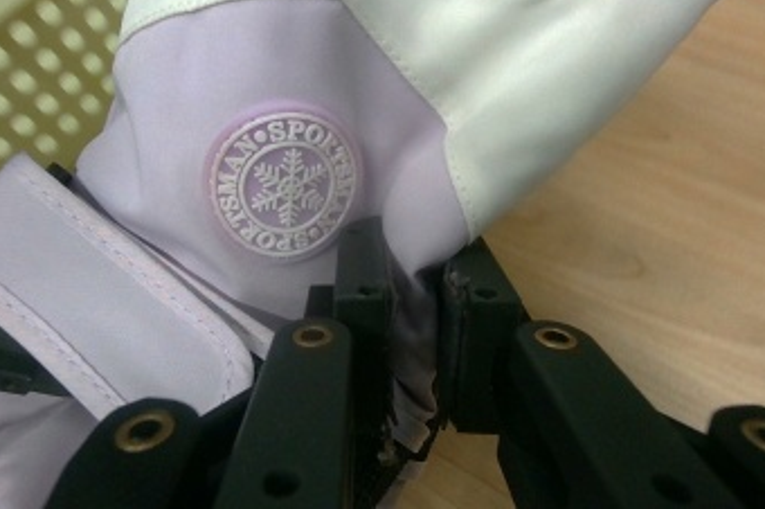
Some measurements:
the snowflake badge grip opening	27 mm
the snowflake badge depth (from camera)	89 mm
